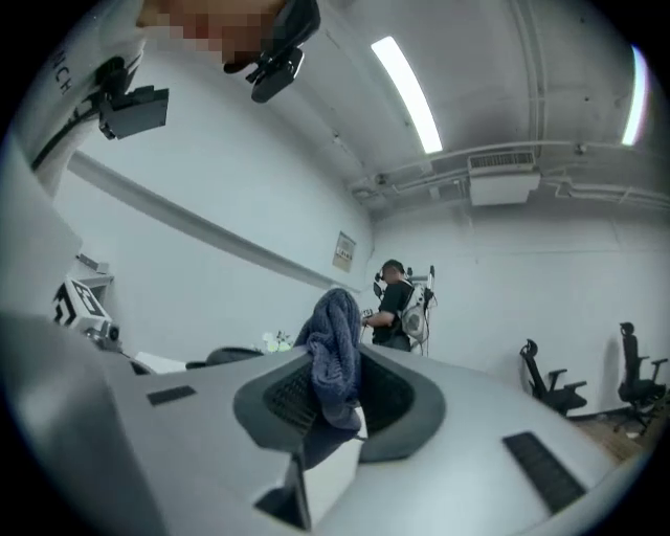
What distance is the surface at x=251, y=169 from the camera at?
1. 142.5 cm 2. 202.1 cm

1

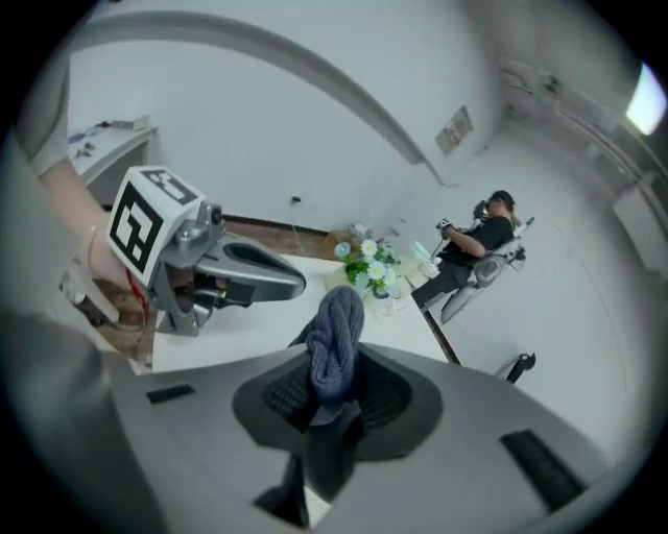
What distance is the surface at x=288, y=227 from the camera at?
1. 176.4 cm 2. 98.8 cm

1

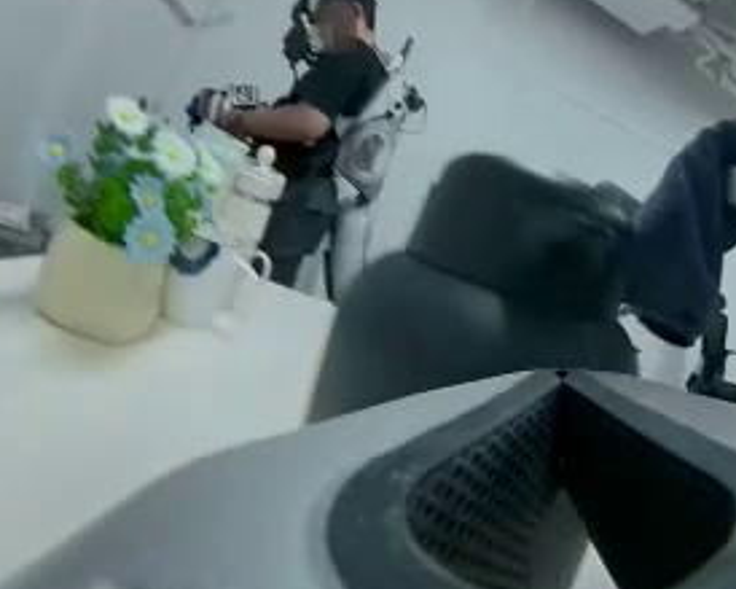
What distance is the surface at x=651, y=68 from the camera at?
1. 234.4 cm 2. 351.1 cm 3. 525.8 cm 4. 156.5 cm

1

